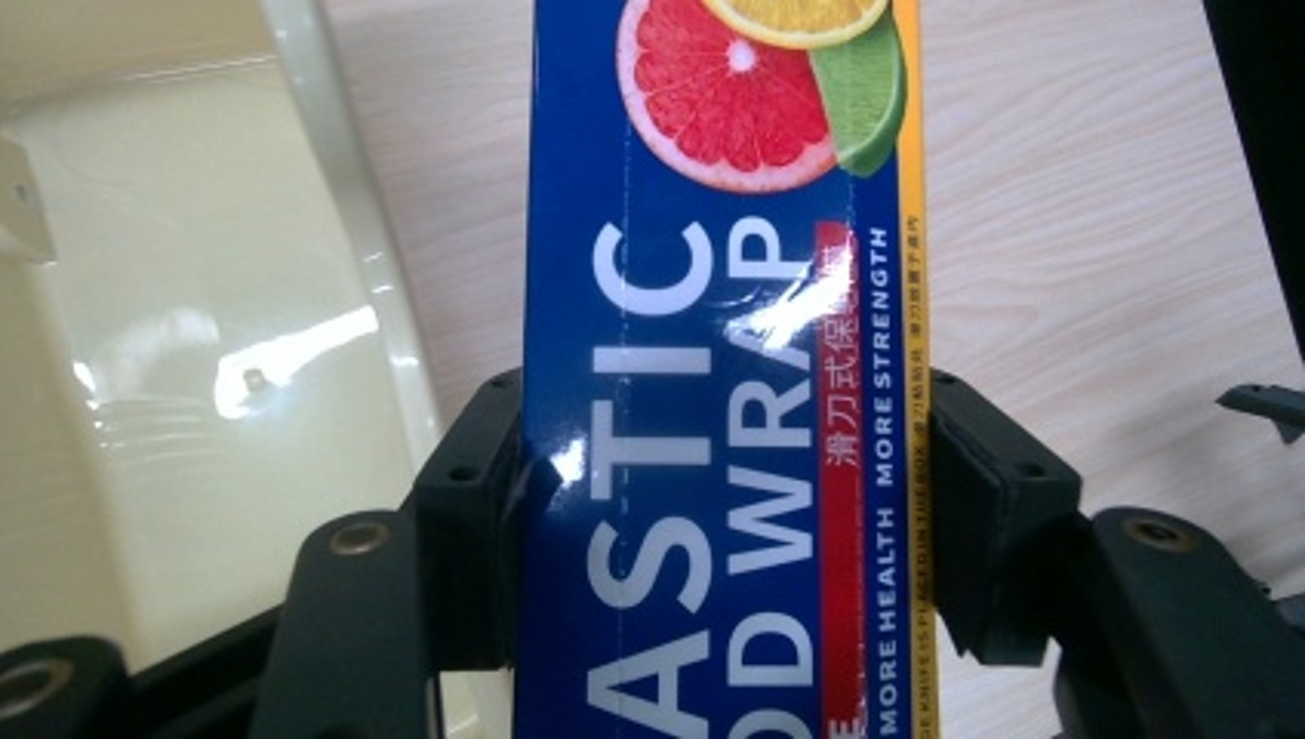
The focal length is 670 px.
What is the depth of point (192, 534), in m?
0.29
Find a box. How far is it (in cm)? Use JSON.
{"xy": [727, 614], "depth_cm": 8.1}
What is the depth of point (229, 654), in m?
0.06
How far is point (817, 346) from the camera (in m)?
0.09
